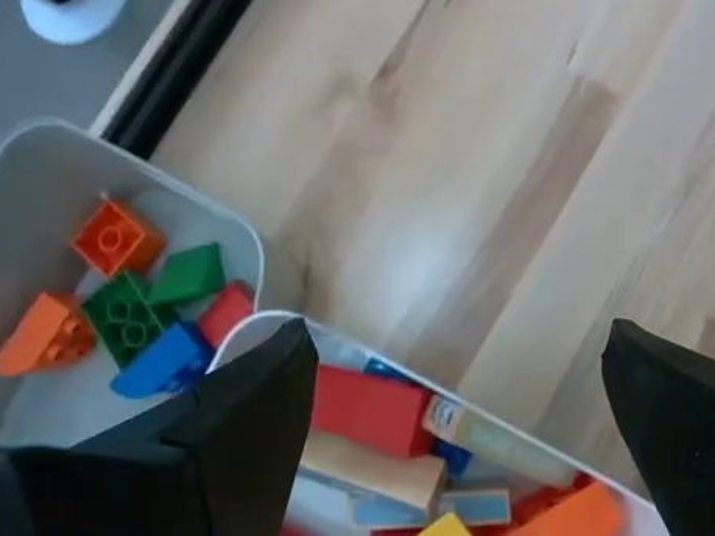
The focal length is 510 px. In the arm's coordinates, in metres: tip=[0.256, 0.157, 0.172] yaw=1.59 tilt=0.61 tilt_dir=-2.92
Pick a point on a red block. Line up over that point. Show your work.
Red block: at (369, 409)
Spot straight below the gripper: (475, 371)
Error right in the picture ≈ -0.046 m
Error up in the picture ≈ -0.018 m
Picture right, in the arm's axes = (cos(yaw), sin(yaw)) = (cos(1.59), sin(1.59)) = (-0.019, 1.000)
Picture up, in the arm's axes = (-sin(yaw), cos(yaw)) = (-1.000, -0.019)
Move = error right · picture right + error up · picture up = -0.046 · (-0.019, 1.000) + (-0.018) · (-1.000, -0.019) = (0.019, -0.046) m
New position = tip + move = (0.256, 0.157) + (0.019, -0.046) = (0.275, 0.111) m
Distance to move = √(0.019² + (-0.046)²) = 0.050 m
Lined up before the move (within 0.02 m)? 0.050 ≥ 0.02, so no
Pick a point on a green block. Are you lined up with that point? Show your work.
Green block: at (128, 323)
Spot straight below the gripper: (475, 371)
Error right in the picture ≈ -0.182 m
Error up in the picture ≈ 0.025 m
Picture right, in the arm's axes = (cos(yaw), sin(yaw)) = (cos(1.59), sin(1.59)) = (-0.019, 1.000)
Picture up, in the arm's axes = (-sin(yaw), cos(yaw)) = (-1.000, -0.019)
Move = error right · picture right + error up · picture up = -0.182 · (-0.019, 1.000) + 0.025 · (-1.000, -0.019) = (-0.022, -0.182) m
New position = tip + move = (0.256, 0.157) + (-0.022, -0.182) = (0.234, -0.025) m
Distance to move = √((-0.022)² + (-0.182)²) = 0.183 m
Lined up (within 0.02 m)? 0.183 ≥ 0.02, so no
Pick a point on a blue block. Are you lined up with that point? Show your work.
Blue block: at (169, 365)
Spot straight below the gripper: (475, 371)
Error right in the picture ≈ -0.150 m
Error up in the picture ≈ 0.003 m
Picture right, in the arm's axes = (cos(yaw), sin(yaw)) = (cos(1.59), sin(1.59)) = (-0.019, 1.000)
Picture up, in the arm's axes = (-sin(yaw), cos(yaw)) = (-1.000, -0.019)
Move = error right · picture right + error up · picture up = -0.150 · (-0.019, 1.000) + 0.003 · (-1.000, -0.019) = (0.000, -0.150) m
New position = tip + move = (0.256, 0.157) + (0.000, -0.150) = (0.256, 0.007) m
Distance to move = √(0.000² + (-0.150)²) = 0.150 m
Lined up (within 0.02 m)? 0.150 ≥ 0.02, so no
